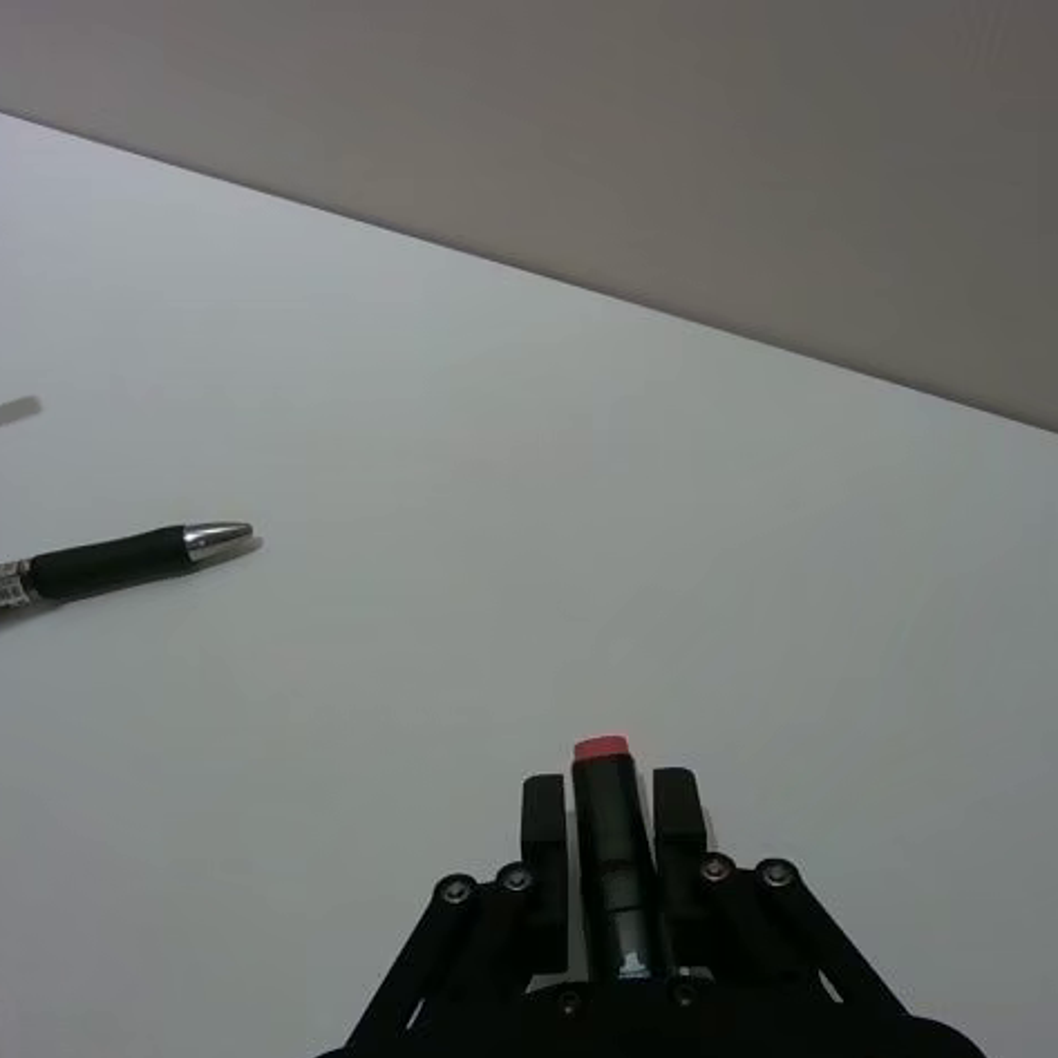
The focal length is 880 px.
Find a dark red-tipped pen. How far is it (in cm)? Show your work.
Location: (602, 851)
Edge pixels: (581, 861), (652, 855)
Span in the image = √((652 − 581)² + (861 − 855)²) = 71 px
Actual span ≈ 1.2 cm
Distance = focal length × actual span / span in the image = 880 × 1.2 / 71 = 14.9 cm
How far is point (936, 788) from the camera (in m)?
0.190
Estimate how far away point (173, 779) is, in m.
0.200
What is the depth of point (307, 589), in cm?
23.3
